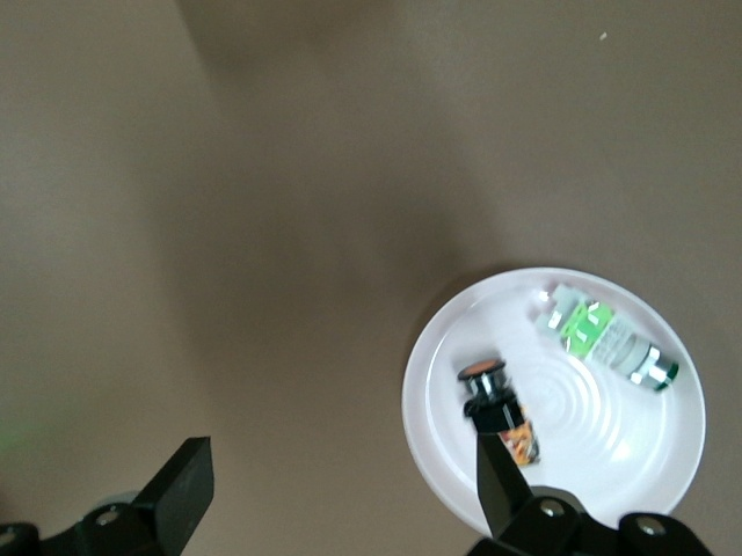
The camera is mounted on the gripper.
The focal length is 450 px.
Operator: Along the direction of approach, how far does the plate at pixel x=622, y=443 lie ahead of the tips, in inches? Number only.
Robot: 4.6
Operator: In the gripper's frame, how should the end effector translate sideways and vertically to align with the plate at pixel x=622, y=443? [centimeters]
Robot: right by 17.2, then down by 6.0
